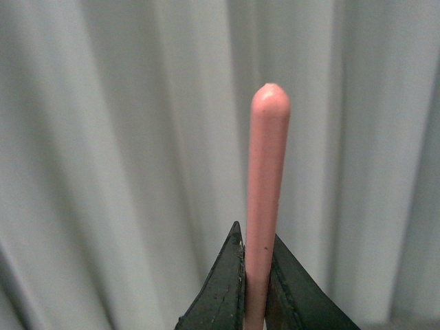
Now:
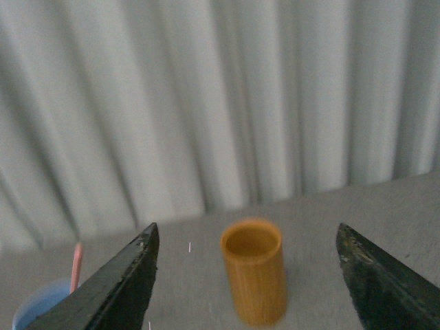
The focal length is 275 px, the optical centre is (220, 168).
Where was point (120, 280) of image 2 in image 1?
on the gripper
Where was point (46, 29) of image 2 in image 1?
out of view
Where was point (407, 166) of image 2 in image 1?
out of view
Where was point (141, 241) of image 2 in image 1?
on the gripper
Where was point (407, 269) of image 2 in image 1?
on the gripper
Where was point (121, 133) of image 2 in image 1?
[102, 245]
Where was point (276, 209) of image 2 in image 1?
out of view
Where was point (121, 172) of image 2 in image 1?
[101, 287]
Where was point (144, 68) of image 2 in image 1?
[135, 181]
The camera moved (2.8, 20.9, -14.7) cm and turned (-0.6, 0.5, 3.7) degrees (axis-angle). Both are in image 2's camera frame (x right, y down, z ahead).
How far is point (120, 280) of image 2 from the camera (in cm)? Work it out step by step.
In image 1: it moves with the camera, so can't triangulate
Depth: about 7.0 cm
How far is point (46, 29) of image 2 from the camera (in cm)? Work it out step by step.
In image 1: out of view, so can't triangulate
Depth: about 47.8 cm
